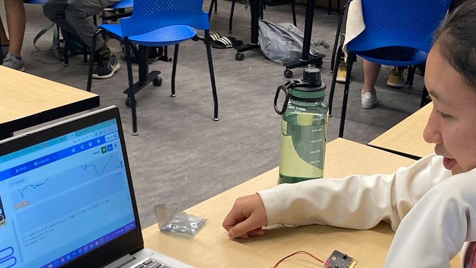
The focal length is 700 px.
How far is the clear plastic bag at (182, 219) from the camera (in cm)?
116.5
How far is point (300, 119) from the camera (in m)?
1.40
